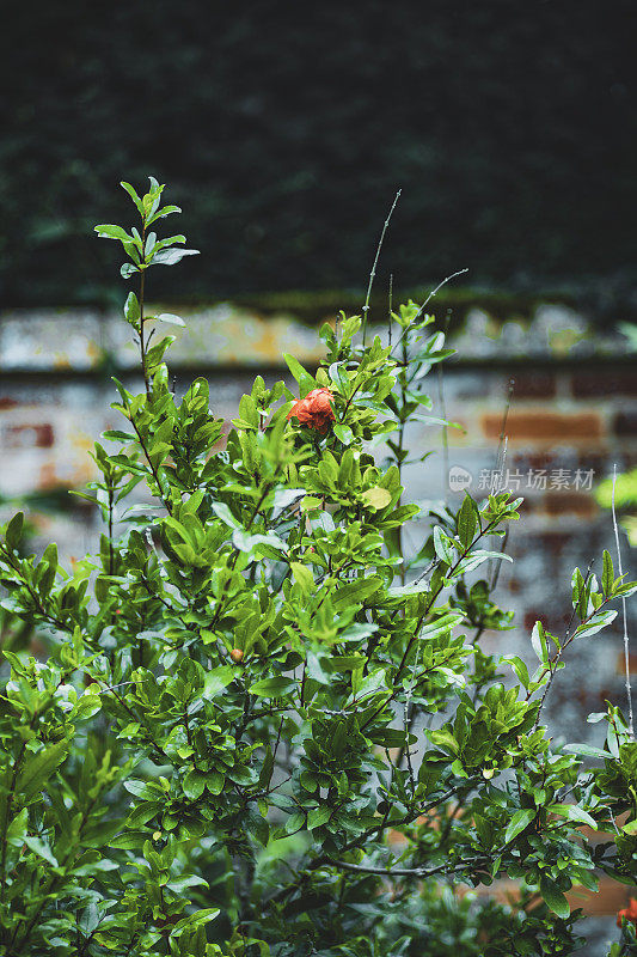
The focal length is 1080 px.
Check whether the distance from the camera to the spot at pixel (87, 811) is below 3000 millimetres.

yes

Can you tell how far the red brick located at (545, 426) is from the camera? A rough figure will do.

188 centimetres

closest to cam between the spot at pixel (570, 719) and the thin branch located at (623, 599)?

the thin branch located at (623, 599)

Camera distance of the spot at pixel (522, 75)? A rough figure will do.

197 centimetres

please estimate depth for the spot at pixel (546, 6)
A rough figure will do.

198 centimetres

